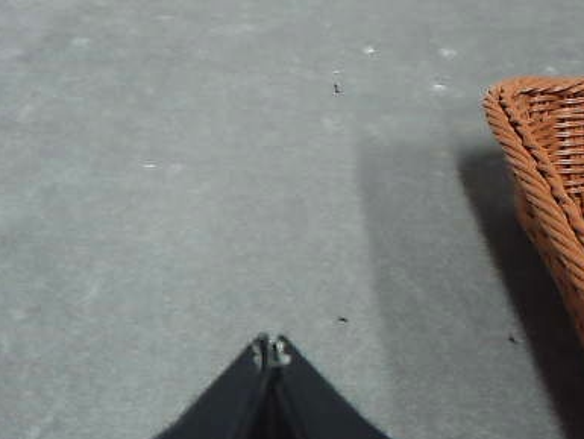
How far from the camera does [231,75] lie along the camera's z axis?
20.00 inches

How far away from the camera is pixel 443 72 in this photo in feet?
1.744

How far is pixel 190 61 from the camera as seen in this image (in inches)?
20.71

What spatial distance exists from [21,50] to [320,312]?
35.9 cm

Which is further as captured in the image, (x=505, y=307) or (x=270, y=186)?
(x=270, y=186)

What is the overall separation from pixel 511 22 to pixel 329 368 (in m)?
0.464

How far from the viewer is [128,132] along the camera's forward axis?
0.430 meters

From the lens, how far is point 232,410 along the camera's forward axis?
0.098m

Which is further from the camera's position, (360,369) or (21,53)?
(21,53)

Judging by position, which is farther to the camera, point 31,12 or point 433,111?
point 31,12

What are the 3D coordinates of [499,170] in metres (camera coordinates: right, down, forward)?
(0.123, -0.029, 0.413)

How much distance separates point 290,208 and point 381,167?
7.1 centimetres

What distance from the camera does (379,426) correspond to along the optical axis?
257mm

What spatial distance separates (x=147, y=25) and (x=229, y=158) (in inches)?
9.40

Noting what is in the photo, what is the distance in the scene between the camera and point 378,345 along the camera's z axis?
291 millimetres

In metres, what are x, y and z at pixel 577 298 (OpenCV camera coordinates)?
(0.102, 0.028, 0.251)

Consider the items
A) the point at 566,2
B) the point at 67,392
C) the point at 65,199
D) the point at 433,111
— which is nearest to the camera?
the point at 67,392

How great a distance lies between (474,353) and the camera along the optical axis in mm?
290

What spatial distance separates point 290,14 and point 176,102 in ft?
0.678

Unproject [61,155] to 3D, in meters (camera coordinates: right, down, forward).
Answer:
(-0.136, -0.038, 0.403)

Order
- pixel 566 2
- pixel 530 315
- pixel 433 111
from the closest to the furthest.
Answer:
1. pixel 530 315
2. pixel 433 111
3. pixel 566 2

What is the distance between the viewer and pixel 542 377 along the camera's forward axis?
282 mm

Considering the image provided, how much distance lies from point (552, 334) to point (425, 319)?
0.054 metres
